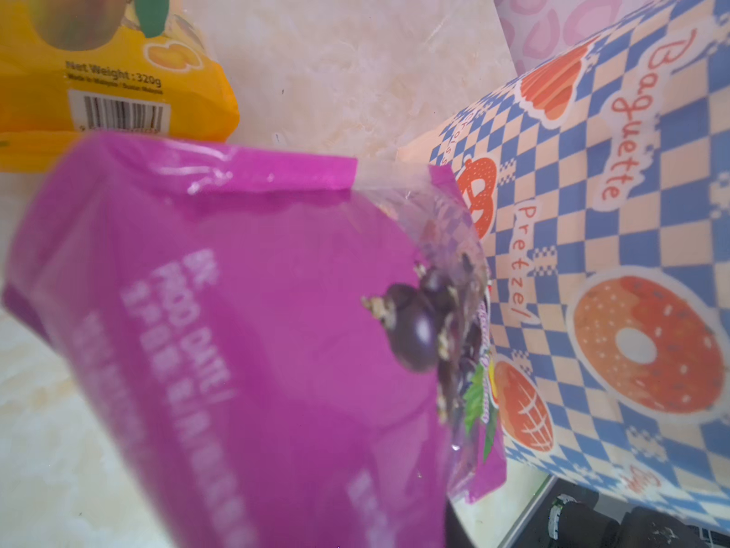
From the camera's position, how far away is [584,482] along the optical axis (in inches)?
6.32

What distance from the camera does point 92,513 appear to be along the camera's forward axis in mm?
200

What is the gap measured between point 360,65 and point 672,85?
32.9cm

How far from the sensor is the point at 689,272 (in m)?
0.10

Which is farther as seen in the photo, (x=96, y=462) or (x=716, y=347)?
(x=96, y=462)

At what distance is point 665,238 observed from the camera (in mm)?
101

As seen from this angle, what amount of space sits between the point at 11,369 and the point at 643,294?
333 mm

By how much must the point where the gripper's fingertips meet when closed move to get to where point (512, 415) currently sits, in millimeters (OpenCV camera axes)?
(84, 24, 79)

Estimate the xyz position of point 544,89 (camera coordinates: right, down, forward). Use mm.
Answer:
(90, -86, 153)

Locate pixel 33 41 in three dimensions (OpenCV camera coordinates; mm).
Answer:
(-167, -110, 154)

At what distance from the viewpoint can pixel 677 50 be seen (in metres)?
0.10

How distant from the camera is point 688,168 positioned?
9.6cm

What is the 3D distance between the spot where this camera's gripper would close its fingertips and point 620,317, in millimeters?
104

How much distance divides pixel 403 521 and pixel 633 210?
0.12 meters

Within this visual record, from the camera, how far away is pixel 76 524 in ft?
0.64

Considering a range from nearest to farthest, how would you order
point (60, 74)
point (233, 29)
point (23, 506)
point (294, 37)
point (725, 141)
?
1. point (725, 141)
2. point (60, 74)
3. point (23, 506)
4. point (233, 29)
5. point (294, 37)

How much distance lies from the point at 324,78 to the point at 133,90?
0.21 meters

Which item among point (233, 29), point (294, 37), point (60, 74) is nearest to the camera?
point (60, 74)

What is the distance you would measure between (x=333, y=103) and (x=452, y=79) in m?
0.21

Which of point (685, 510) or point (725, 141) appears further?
point (685, 510)

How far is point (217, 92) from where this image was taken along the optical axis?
21.3 centimetres

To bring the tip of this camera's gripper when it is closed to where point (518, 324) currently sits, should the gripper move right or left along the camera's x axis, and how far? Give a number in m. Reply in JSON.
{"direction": "right", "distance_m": 0.077}

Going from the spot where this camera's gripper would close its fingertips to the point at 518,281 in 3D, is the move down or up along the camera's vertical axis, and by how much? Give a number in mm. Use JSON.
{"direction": "up", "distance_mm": 47}

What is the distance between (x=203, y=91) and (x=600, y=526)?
575 mm

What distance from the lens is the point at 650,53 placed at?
0.367ft

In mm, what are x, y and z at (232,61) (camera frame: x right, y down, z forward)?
(-123, -186, 287)

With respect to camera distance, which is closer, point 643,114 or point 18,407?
point 643,114
